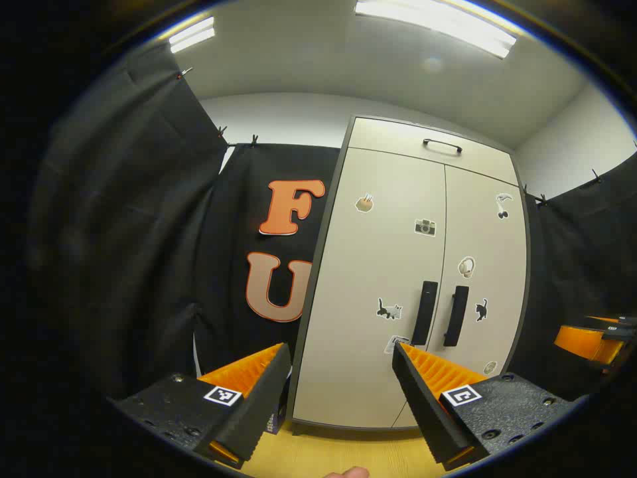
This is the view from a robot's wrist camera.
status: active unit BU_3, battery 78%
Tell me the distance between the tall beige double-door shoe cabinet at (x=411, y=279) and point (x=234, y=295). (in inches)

33.5 inches

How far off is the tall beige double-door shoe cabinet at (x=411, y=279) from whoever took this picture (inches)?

15.6 inches

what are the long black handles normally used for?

they're for pulling the doors open and shut.

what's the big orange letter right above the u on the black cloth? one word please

f

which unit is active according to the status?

unit BU_3

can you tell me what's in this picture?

a fisheye view from a gripper with orange-lined fingers shows a tall pale piece of furniture with stickers on its doors, next to black curtains with big orange letters on them.

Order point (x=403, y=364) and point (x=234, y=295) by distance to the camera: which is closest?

point (x=403, y=364)

